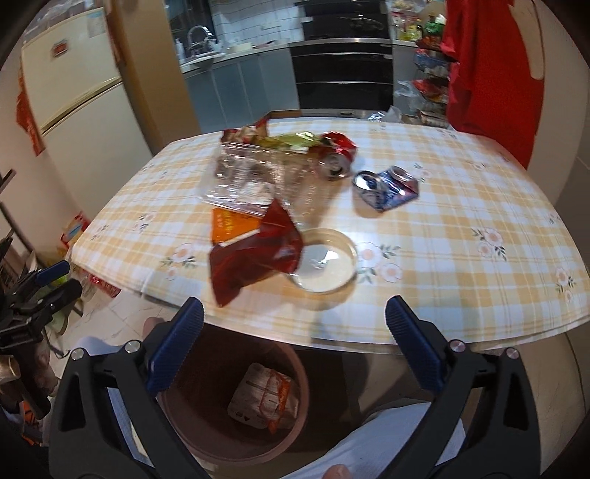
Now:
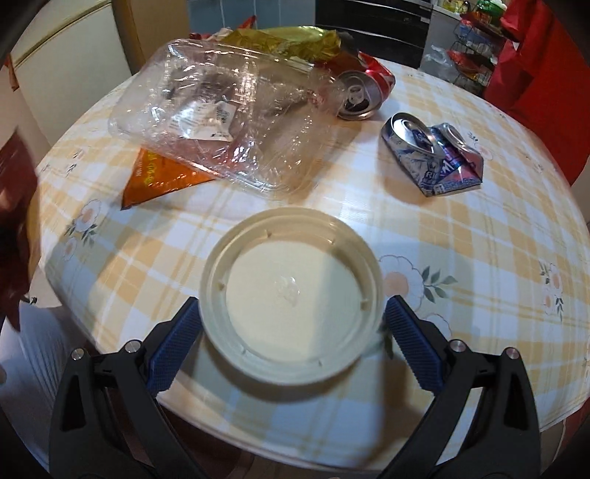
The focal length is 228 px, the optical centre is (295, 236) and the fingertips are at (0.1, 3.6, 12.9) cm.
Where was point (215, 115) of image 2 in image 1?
[264, 190]
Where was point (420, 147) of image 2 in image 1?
[371, 188]
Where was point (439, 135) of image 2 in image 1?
[388, 175]
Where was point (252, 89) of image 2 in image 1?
[280, 174]
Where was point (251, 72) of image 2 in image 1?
[276, 163]
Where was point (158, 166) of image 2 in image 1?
[233, 220]
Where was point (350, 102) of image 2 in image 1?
[333, 170]
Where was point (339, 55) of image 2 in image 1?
[321, 146]
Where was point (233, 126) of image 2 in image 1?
[274, 195]
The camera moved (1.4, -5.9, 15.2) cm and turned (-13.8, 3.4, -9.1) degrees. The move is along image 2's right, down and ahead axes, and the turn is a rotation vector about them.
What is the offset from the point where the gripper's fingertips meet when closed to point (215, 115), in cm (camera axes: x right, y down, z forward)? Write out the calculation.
Match in image 1: (264, 190)
Lens distortion: too large to triangulate
Depth ~ 15.0 cm
Right of the camera ~ -6.2 cm
Down from the camera ~ -9.3 cm
From the fingertips = (right, down, depth) - fingertips = (-6.2, -9.3, 15.0) - (0.1, 3.6, 12.9) = (-6.3, -12.9, 2.1) cm
Would the fingertips close on that exact spot? no
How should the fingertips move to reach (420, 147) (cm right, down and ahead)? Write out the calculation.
Match in image 1: (371, 188)
Lens distortion: too large to triangulate
Depth ~ 14.0 cm
Right of the camera ~ 9.2 cm
Down from the camera ~ -6.5 cm
From the fingertips = (right, down, depth) - fingertips = (9.2, -6.5, 14.0) - (0.1, 3.6, 12.9) = (9.1, -10.1, 1.1) cm
Would the fingertips close on that exact spot? no
